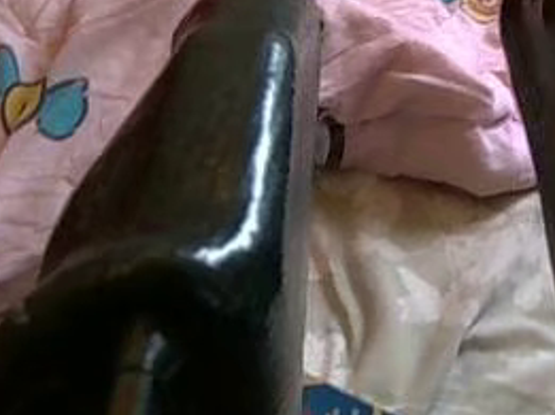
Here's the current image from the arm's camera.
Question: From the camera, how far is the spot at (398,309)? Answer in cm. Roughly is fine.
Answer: 52 cm or so.

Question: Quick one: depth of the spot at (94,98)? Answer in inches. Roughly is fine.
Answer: 22 in or so.

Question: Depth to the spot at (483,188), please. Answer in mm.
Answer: I'd estimate 567 mm.

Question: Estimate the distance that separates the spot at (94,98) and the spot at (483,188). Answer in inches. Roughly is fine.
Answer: Just about 10 in.

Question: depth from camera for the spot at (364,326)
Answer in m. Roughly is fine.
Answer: 0.51 m or so.

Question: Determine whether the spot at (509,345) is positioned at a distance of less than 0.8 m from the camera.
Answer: Yep.

